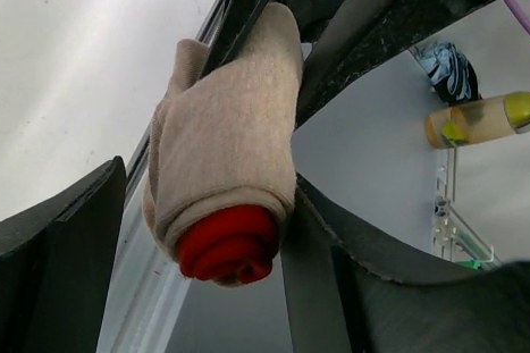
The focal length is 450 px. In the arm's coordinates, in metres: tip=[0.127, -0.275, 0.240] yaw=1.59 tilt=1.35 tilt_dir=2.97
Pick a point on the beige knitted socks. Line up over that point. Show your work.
Beige knitted socks: at (225, 142)
Where the gripper would land: (199, 172)
Error right in the picture: about -0.020 m, ignoring height (the point only appears right of the landing spot because of the viewpoint)
Error up in the picture: about -0.005 m, ignoring height (the point only appears above the landing spot because of the viewpoint)
Picture right, in the arm's axes = (cos(yaw), sin(yaw)) = (cos(1.59), sin(1.59)) = (-0.019, 1.000)
Picture up, in the arm's axes = (-sin(yaw), cos(yaw)) = (-1.000, -0.019)
Move = error right * picture right + error up * picture up = -0.020 * (-0.019, 1.000) + (-0.005) * (-1.000, -0.019) = (0.005, -0.020) m
Target = tip + move = (0.127, -0.275) + (0.005, -0.020) = (0.132, -0.295) m
Distance to move = sqrt(0.005^2 + (-0.020)^2) = 0.021 m
Already lined up (within 0.02 m)? 0.021 >= 0.02, so no
